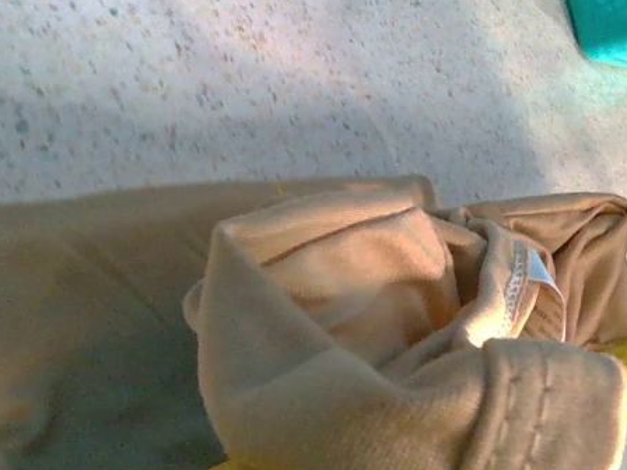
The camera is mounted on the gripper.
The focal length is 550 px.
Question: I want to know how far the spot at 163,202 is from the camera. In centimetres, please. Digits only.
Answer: 21.6

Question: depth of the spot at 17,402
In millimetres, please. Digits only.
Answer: 171

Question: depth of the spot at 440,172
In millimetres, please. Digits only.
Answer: 330

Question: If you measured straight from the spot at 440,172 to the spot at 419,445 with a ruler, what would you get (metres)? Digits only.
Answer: 0.285

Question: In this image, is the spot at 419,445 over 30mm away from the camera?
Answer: yes

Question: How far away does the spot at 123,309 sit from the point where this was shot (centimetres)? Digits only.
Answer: 19.7

